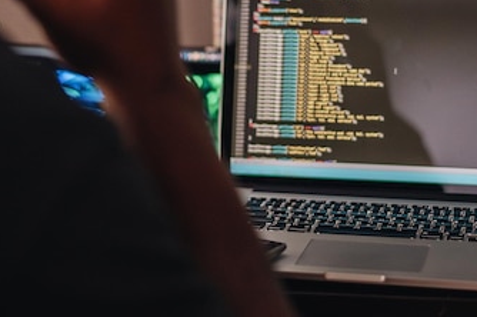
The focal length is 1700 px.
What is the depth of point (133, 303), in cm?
95.3
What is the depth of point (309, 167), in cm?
168.9
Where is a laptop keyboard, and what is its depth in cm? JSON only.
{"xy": [393, 220], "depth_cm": 158.1}
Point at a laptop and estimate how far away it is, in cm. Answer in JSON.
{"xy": [409, 116], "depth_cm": 167.3}
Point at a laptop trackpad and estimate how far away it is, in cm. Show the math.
Location: (363, 256)
Endpoints: (302, 254), (424, 257)
Size in pixels = sqrt((424 - 302)^2 + (257 - 254)^2) = 122 px
Physical size: about 10.7 cm
Depth = focal length * physical size / size in pixels = 1700 * 10.7 / 122 = 149.1 cm
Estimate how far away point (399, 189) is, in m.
1.67
